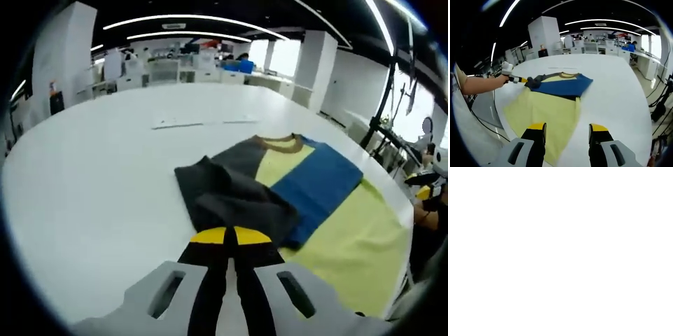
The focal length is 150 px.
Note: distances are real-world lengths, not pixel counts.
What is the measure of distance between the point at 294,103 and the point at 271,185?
0.676 meters

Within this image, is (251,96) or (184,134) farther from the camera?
(251,96)

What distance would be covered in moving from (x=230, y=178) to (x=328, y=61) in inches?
178.09

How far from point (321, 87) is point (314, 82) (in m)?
0.324

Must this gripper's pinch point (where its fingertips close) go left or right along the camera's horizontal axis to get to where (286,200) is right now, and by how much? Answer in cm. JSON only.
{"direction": "right", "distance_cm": 8.2}

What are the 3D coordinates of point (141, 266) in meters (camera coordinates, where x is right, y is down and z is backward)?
(-0.092, 0.106, -0.108)

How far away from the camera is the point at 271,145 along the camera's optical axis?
29.9 centimetres

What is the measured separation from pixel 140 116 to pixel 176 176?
282mm

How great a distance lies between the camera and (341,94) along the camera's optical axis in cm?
308.2

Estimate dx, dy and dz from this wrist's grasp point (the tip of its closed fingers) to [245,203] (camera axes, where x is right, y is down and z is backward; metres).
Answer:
(0.020, -0.008, -0.040)

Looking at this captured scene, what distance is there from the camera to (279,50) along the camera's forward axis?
3.987m

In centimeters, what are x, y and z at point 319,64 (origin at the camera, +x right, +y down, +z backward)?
(225.9, -257.0, -257.4)

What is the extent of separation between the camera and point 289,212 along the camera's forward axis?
0.169 m

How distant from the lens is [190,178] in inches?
7.89

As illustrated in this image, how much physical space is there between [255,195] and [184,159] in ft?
0.432

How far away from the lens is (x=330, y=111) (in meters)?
3.630

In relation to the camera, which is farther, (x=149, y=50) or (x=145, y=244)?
(x=149, y=50)

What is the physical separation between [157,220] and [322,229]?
8.42 inches

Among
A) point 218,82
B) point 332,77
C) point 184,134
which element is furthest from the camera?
point 332,77

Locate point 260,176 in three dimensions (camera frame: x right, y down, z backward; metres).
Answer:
(0.048, 0.016, -0.227)

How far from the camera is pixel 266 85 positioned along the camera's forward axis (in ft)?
8.667

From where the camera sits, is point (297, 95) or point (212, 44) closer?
point (297, 95)

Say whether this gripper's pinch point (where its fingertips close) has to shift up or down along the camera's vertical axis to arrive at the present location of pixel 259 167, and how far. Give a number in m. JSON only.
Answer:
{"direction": "up", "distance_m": 0.048}

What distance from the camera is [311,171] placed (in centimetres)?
24.9

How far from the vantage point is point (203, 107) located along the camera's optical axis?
43.8 cm

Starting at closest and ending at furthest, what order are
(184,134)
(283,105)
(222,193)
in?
(222,193) → (184,134) → (283,105)

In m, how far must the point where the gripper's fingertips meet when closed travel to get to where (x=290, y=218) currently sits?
0.088
